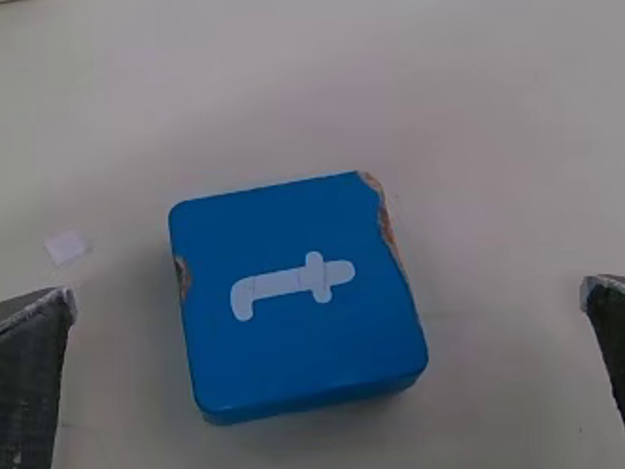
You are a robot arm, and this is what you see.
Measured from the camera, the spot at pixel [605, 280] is 9.7 cm away.
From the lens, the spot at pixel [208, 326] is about 9.7 cm away.
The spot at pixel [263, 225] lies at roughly 10.4 cm from the camera.
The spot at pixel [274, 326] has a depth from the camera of 9.7 cm.
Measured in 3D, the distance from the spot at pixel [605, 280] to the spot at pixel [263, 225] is 4.5 cm.
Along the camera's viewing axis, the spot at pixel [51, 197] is 11.6 cm out.
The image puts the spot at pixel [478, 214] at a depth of 11.9 cm.
